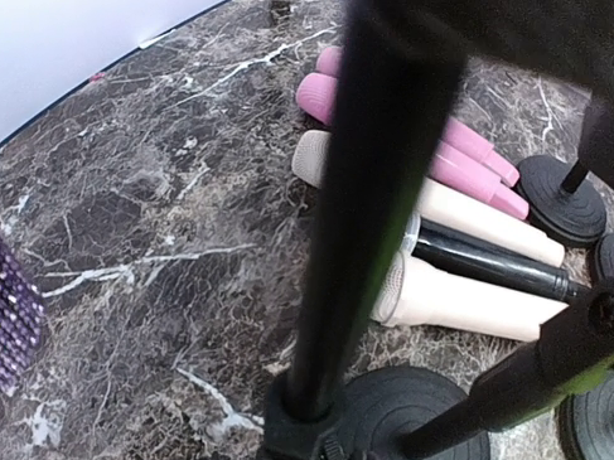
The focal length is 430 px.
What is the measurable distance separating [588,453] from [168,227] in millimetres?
341

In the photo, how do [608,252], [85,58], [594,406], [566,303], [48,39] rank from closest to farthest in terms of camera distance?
1. [594,406]
2. [566,303]
3. [608,252]
4. [48,39]
5. [85,58]

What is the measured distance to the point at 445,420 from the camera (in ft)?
0.551

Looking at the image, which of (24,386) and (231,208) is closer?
(24,386)

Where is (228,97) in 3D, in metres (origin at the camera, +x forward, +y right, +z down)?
(0.422, -0.078, -0.135)

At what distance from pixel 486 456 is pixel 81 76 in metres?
0.541

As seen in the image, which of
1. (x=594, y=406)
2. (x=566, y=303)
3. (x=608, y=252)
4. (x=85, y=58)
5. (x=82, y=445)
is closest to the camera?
(x=82, y=445)

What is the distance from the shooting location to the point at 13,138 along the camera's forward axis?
0.364 meters

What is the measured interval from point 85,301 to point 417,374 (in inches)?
8.75

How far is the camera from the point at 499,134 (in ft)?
1.465

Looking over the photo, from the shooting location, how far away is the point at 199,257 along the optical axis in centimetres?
29.8

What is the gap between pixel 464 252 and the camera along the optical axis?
0.291 metres

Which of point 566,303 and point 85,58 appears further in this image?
point 85,58

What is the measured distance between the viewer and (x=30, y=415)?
20.9cm

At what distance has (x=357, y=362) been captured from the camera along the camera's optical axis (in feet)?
0.868

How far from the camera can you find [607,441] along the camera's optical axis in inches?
8.75

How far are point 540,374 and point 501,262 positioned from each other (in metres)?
0.200

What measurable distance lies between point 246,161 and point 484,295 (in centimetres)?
22.0

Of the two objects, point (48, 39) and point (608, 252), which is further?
point (48, 39)

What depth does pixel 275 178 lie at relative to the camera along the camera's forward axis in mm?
357

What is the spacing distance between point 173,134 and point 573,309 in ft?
1.172

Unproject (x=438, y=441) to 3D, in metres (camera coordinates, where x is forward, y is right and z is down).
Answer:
(0.176, 0.061, 0.096)

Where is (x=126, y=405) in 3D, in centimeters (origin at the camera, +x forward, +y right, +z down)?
(22.6, -10.6, 10.4)
